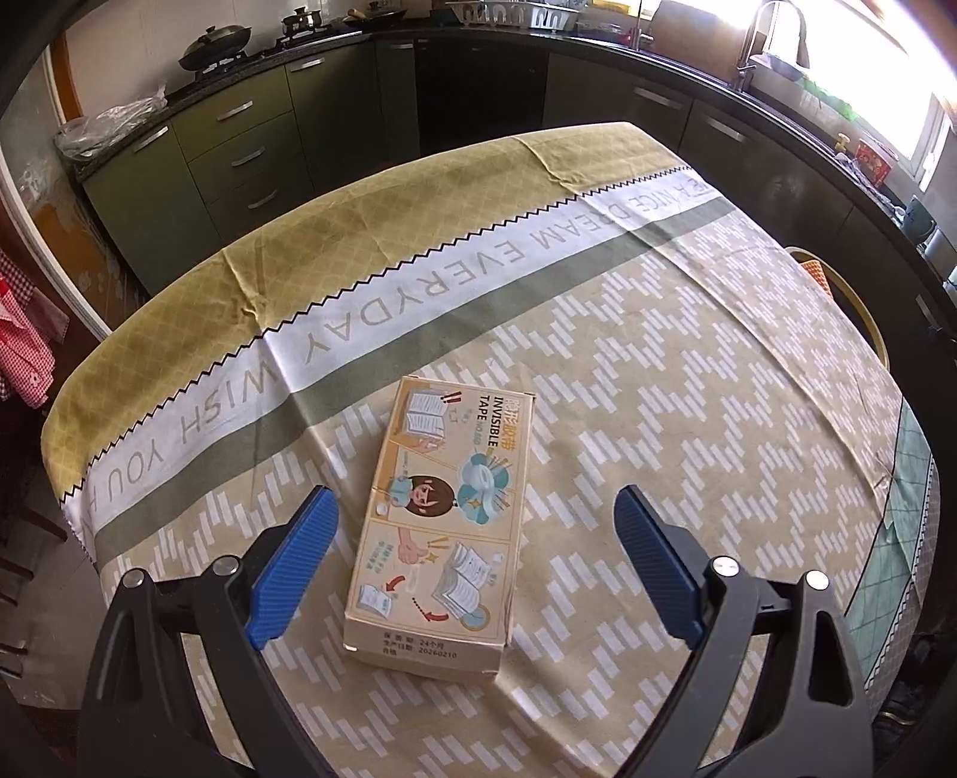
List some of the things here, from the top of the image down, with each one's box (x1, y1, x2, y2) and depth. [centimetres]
1. green kitchen cabinet: [286, 42, 388, 194]; 105.3 cm
2. green kitchen cabinet: [543, 54, 693, 151]; 67.8 cm
3. patterned tablecloth: [43, 124, 937, 778]; 18.4 cm
4. invisible tape box: [343, 376, 534, 682]; 11.1 cm

